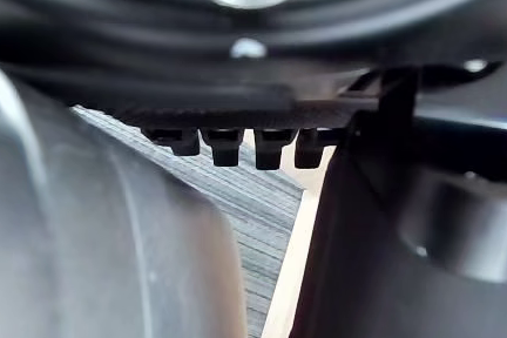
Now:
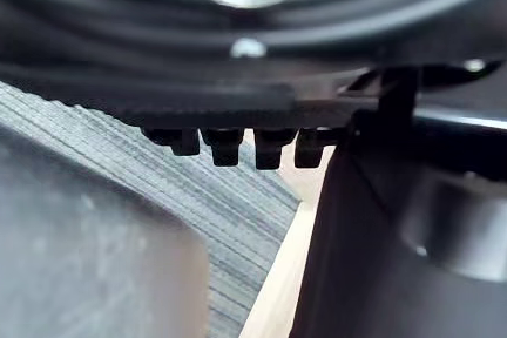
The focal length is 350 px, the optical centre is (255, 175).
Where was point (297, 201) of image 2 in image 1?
[301, 190]
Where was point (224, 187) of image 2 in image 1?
[228, 186]
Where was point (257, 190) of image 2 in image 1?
[261, 186]
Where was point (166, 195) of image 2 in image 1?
hidden
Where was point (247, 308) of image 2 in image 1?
[267, 297]
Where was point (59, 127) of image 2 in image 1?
hidden
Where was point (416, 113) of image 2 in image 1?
on the gripper
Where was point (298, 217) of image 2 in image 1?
[304, 205]
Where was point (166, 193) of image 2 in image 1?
hidden
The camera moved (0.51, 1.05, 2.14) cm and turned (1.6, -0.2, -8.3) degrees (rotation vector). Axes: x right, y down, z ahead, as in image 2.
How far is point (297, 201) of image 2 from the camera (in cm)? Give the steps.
Same point in image 1: (301, 190)
Lens distortion: small
Without the rotation = (301, 190) rotated by (-1.6, 0.2, 8.3) degrees = (299, 206)
Parallax in y = 206 − 201 = 5 px, too small to triangulate
Depth ≈ 62.8 cm
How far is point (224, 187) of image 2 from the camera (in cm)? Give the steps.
Same point in image 1: (228, 186)
Lens distortion: small
Without the rotation = (228, 186) rotated by (-1.6, 0.2, 8.3) degrees = (227, 192)
Parallax in y = 192 − 187 = 5 px, too small to triangulate
Depth ≈ 56.6 cm
